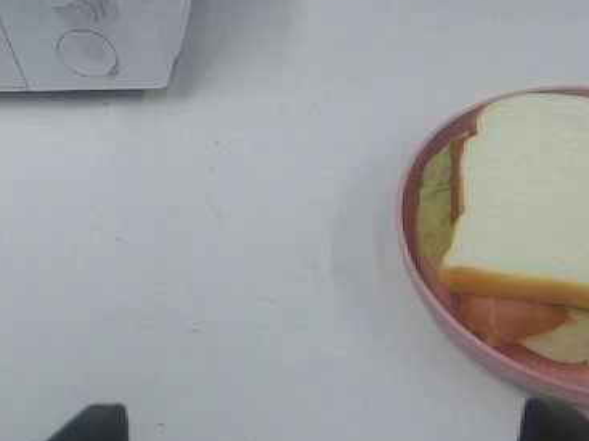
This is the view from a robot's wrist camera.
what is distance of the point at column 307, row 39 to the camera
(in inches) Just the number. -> 23.0
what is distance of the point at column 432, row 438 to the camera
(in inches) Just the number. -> 14.6
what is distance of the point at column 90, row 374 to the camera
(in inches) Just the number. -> 16.0
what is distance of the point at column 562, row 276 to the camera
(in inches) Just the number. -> 14.4
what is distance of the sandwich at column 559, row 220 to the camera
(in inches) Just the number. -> 15.2
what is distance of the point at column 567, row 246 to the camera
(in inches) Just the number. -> 14.8
